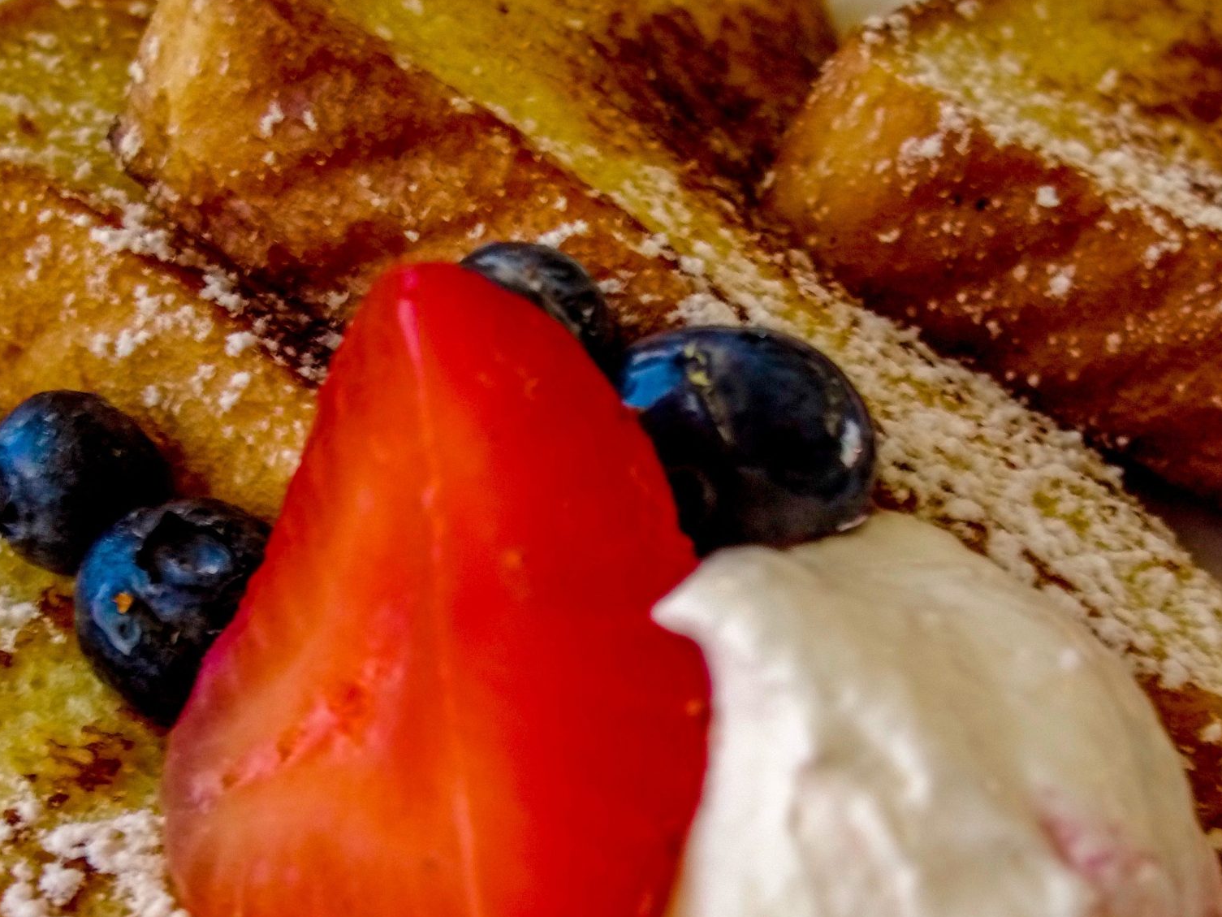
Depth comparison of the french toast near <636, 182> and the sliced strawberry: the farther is the french toast.
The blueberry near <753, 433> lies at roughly 0.14 m from the camera.
